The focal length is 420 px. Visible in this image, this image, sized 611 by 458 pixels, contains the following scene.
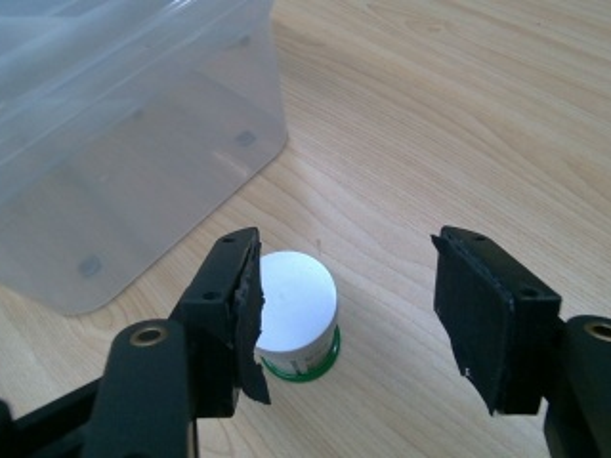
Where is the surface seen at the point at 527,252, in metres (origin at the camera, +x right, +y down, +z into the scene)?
(0.115, 0.012, 0.211)

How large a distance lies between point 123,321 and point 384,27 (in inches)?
10.96

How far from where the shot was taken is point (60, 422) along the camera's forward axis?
0.062 m

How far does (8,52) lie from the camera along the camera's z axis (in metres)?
0.128

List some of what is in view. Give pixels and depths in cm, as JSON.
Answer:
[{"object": "box", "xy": [90, 123], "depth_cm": 15.3}, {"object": "jar", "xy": [296, 315], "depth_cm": 15.1}]

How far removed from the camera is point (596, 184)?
0.229m

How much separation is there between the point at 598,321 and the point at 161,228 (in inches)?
7.69

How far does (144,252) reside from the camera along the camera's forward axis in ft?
0.718

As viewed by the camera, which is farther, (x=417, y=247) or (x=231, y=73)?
(x=417, y=247)

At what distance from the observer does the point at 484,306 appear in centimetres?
7.8

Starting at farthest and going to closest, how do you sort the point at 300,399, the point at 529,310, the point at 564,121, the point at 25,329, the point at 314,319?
the point at 564,121
the point at 25,329
the point at 300,399
the point at 314,319
the point at 529,310

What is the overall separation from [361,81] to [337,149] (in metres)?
0.066

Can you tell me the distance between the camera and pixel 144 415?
0.052 metres

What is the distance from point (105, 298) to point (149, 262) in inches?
1.11

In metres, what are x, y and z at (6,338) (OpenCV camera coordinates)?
(-0.154, 0.056, 0.215)

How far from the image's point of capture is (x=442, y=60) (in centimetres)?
29.5

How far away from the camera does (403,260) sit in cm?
21.6

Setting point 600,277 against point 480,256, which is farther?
point 600,277
